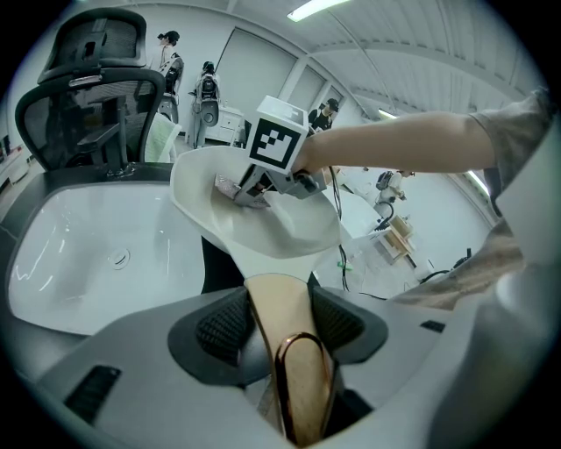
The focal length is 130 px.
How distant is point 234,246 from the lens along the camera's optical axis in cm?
11.0

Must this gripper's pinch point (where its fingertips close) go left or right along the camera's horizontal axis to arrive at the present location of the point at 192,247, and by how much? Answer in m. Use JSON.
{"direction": "left", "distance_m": 0.158}

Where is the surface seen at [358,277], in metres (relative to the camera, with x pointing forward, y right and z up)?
(1.549, 1.067, -0.737)

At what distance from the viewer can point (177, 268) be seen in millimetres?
171

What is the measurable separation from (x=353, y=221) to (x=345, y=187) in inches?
160.07

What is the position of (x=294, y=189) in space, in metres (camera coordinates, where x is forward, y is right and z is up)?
(0.229, 0.029, 0.059)

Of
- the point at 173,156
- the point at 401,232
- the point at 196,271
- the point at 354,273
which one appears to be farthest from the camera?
the point at 401,232

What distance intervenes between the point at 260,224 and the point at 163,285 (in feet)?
0.656

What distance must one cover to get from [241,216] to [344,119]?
16.227ft

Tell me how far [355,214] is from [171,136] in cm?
155.4

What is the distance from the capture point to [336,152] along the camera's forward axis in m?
0.170

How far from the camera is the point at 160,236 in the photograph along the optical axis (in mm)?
193

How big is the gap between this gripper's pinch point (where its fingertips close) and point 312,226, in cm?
18.5

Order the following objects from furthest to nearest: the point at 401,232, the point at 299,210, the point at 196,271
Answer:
the point at 401,232 > the point at 299,210 > the point at 196,271

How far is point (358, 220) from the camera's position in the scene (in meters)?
1.098

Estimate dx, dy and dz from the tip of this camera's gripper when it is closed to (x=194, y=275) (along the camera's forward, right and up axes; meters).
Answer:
(0.063, -0.137, -0.027)

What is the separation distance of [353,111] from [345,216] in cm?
444.8

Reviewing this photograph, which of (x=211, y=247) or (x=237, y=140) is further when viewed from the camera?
(x=237, y=140)

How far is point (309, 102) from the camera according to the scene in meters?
2.806

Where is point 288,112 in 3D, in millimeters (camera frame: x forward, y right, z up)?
(135, 12, 136)

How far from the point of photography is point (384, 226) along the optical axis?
53.24 inches

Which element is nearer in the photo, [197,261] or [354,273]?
[197,261]

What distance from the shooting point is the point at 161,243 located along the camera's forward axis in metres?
0.186

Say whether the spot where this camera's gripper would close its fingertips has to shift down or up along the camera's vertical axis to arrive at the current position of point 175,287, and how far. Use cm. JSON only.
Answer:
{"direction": "down", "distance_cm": 4.0}

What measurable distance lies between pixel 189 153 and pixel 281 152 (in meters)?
0.165

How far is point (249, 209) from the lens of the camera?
276 mm

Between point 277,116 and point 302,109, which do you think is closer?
point 277,116
